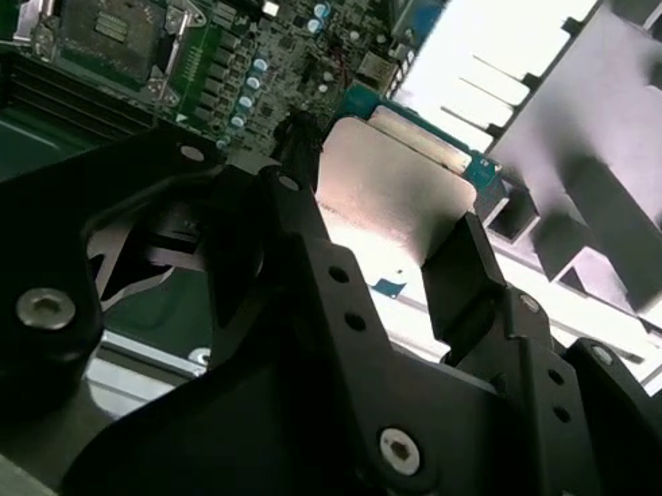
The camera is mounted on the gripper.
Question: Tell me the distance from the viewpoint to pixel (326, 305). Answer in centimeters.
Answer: Roughly 8 cm.

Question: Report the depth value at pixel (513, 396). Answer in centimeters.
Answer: Roughly 9 cm.

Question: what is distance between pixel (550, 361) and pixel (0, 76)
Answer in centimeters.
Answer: Roughly 37 cm.

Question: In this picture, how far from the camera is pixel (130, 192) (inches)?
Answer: Roughly 4 in.

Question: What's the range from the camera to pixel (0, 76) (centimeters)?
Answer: Roughly 33 cm.

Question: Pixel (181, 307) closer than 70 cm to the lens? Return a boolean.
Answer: True

